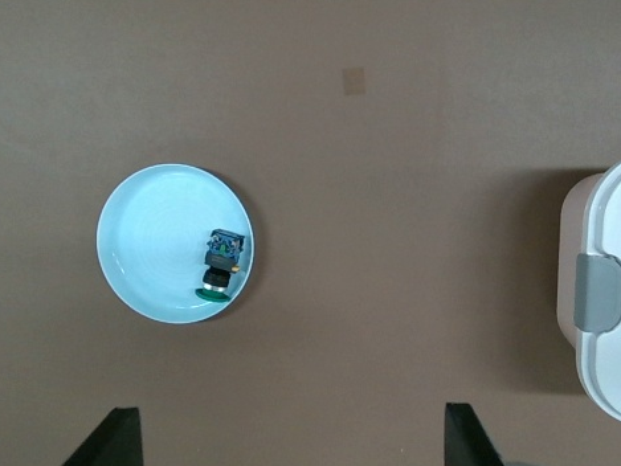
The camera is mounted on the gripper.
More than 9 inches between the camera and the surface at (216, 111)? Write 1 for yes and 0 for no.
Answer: 1
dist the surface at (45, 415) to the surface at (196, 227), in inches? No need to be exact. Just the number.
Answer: 12
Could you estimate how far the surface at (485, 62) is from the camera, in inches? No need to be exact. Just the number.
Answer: 21
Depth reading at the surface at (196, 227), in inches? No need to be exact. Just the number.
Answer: 24
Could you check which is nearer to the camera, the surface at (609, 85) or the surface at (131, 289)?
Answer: surface at (609, 85)
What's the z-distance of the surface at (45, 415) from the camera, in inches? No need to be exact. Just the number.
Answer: 26
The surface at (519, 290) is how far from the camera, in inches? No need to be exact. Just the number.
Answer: 22
